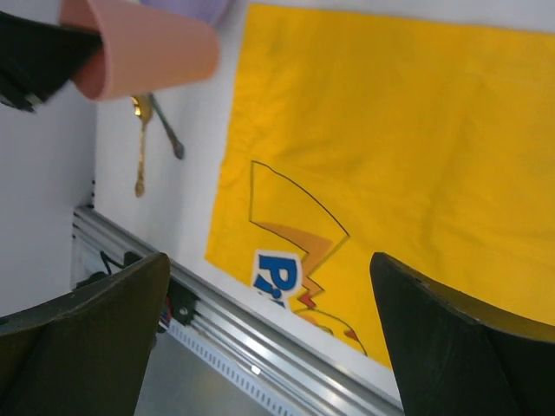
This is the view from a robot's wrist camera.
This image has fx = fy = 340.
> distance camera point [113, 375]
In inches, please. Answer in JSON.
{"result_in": 3.8}
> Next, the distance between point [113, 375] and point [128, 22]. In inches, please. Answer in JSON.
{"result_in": 11.0}
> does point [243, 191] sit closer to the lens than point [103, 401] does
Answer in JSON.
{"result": false}
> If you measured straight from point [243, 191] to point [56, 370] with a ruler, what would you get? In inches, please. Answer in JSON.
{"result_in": 17.1}
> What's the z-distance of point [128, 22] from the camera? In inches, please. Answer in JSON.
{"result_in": 10.8}
